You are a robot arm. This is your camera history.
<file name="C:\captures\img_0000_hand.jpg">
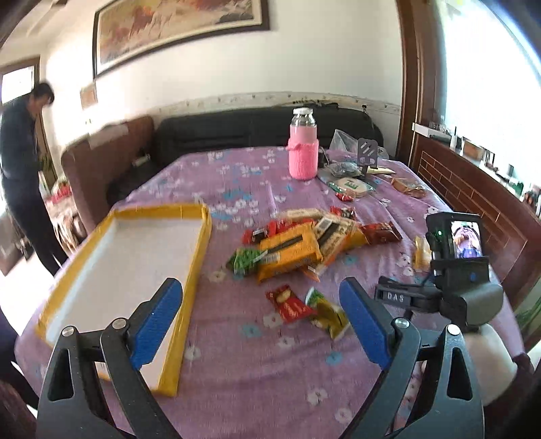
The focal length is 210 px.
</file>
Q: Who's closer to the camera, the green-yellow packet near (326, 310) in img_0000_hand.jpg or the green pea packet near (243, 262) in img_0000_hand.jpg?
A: I'd say the green-yellow packet.
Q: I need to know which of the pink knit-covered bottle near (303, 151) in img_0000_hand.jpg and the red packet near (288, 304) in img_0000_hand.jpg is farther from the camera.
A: My answer is the pink knit-covered bottle.
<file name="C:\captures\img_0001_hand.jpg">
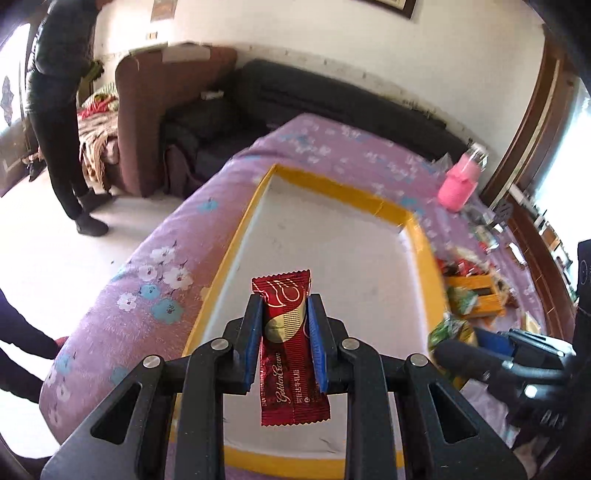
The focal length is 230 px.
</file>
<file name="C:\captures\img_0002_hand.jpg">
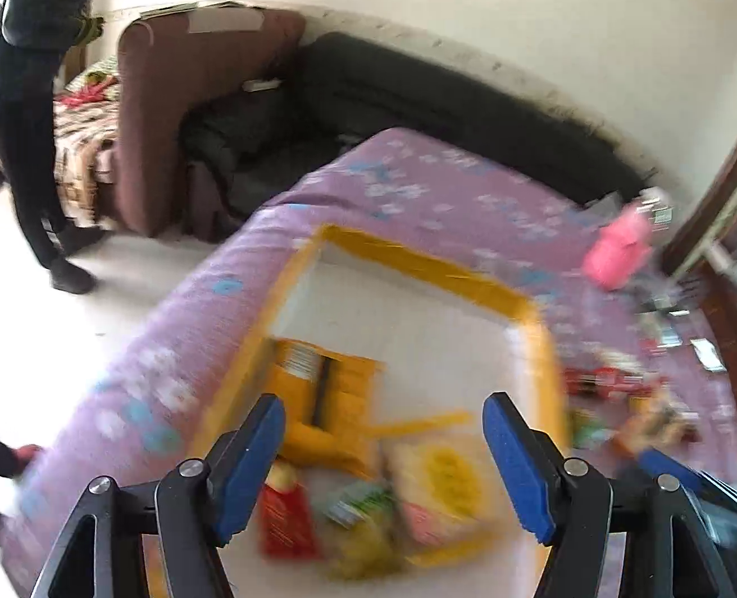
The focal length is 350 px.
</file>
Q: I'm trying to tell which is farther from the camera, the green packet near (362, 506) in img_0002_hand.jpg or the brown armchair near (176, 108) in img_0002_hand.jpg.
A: The brown armchair is further.
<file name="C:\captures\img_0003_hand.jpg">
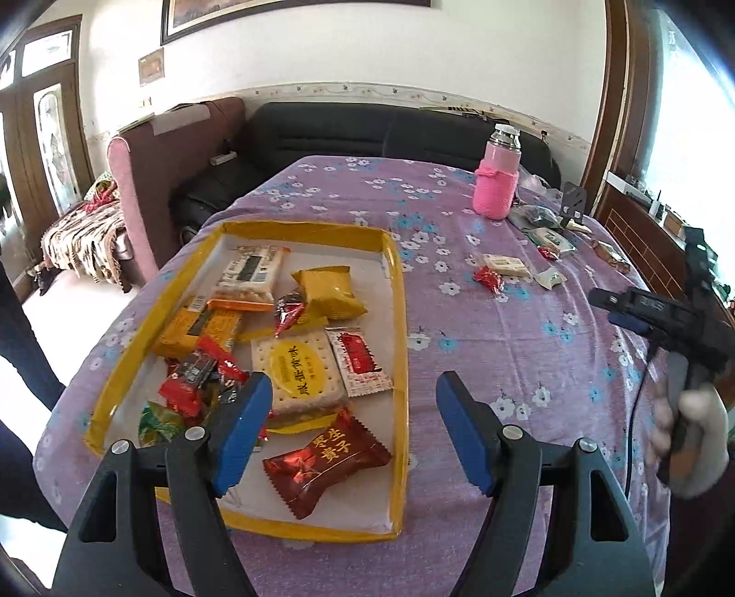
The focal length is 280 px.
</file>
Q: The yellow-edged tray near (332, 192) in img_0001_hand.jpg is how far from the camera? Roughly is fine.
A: 308 mm from the camera.
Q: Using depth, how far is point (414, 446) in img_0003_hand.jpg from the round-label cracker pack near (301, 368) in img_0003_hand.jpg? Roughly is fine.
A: Looks like 106 mm.
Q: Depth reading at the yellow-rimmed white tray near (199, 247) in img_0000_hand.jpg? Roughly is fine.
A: Roughly 281 mm.
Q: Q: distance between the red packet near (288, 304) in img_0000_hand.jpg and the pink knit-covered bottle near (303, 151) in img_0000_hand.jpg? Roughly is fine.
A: 384 mm
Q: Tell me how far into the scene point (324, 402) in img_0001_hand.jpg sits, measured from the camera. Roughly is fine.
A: I'd say 81 mm.
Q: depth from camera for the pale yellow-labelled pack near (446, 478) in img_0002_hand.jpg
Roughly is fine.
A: 195 mm from the camera.
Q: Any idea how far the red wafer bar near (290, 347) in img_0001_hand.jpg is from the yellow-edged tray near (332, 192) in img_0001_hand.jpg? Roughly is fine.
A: It's about 251 mm.
